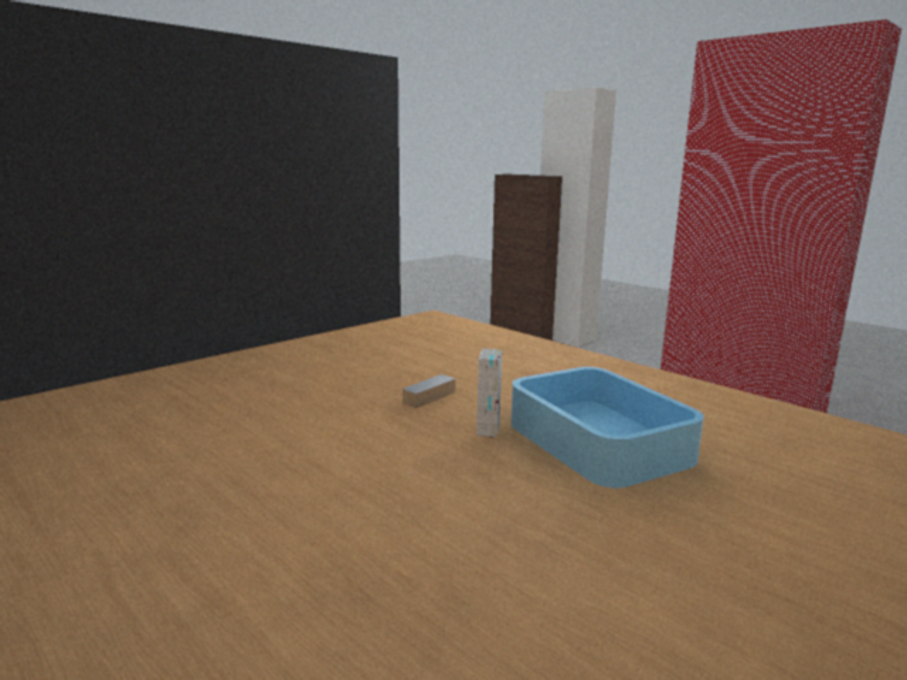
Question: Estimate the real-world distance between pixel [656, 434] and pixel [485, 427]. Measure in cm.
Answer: 20.5cm

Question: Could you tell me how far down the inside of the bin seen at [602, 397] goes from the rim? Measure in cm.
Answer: 4.7cm

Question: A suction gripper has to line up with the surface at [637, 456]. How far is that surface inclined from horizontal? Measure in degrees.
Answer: 90°

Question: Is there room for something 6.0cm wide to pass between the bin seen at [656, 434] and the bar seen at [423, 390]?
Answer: Yes

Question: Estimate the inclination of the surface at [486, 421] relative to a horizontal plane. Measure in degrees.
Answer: 90°

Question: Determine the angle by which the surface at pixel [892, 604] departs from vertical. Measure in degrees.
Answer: 90°

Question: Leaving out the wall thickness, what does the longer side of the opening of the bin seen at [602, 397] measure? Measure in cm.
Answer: 18.5cm

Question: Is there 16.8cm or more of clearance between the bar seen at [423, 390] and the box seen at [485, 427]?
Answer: No

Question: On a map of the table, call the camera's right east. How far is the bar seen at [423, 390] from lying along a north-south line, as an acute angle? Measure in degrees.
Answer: 41°

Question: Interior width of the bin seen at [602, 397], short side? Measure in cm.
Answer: 13.1cm

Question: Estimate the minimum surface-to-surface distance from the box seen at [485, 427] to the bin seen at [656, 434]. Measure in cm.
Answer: 1.4cm

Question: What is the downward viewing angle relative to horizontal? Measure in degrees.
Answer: 16°

